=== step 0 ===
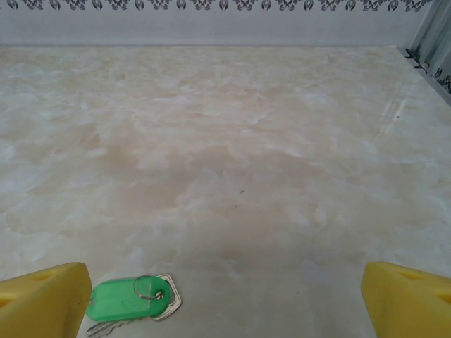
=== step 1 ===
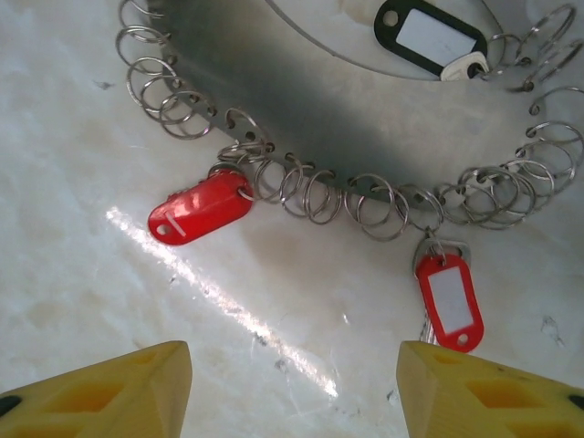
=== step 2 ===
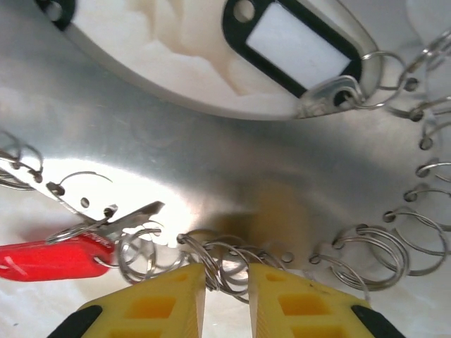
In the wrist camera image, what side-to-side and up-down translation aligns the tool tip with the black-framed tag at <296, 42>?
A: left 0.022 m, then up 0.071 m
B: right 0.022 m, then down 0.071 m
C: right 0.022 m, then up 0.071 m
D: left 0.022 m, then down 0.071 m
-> C
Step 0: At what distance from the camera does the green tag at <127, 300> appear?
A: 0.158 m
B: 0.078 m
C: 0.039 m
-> A
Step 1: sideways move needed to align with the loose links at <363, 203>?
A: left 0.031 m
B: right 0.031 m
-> B
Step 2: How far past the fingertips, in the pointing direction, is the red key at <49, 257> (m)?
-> 0.014 m.
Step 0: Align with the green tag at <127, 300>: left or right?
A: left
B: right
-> A
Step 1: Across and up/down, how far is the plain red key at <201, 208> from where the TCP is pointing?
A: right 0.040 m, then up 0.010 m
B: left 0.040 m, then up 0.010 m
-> B
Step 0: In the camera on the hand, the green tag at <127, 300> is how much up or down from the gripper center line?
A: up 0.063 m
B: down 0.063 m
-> B
